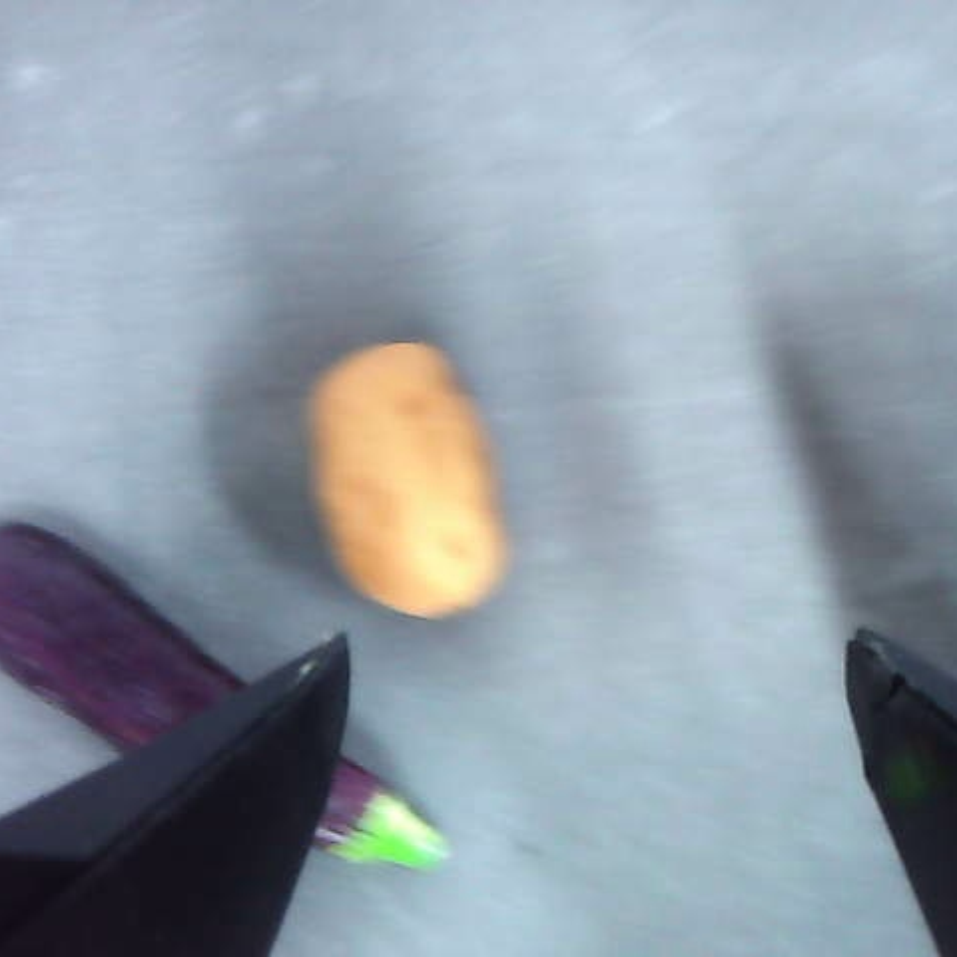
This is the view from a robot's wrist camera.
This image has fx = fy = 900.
my fingertips and the tan potato @ [409, 481]: how far apart?

~18.0cm

How far are you from the purple eggplant @ [86, 648]? Measure from the fingertips.

~20.9cm

